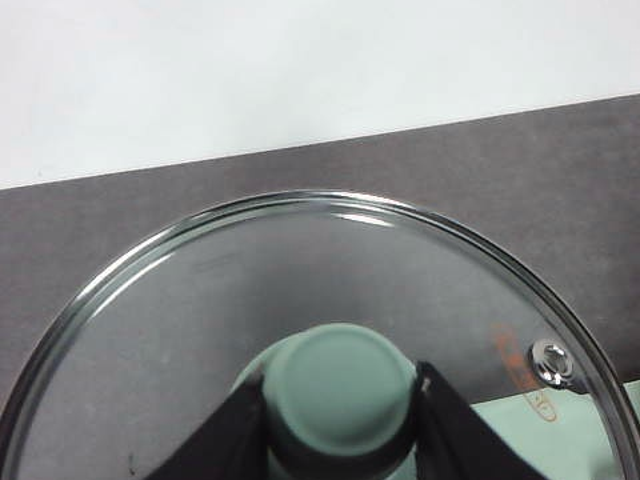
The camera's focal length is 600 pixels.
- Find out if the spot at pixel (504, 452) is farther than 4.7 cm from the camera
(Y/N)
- Y.
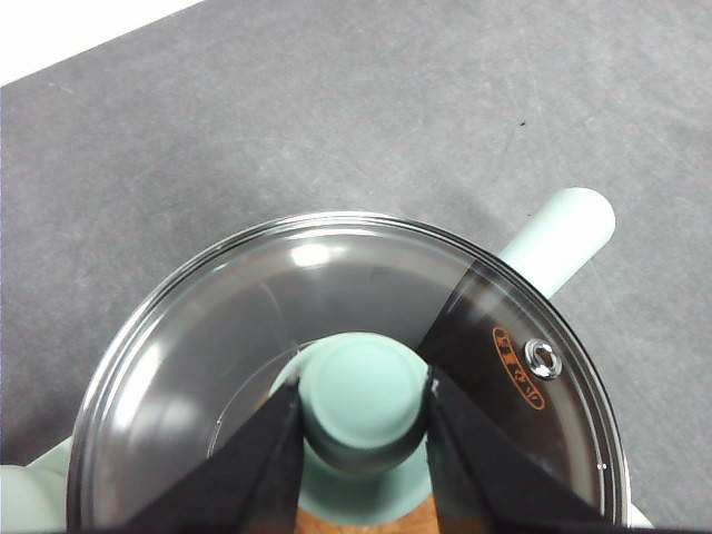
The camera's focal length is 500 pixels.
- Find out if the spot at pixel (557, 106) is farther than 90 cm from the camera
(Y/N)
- N.
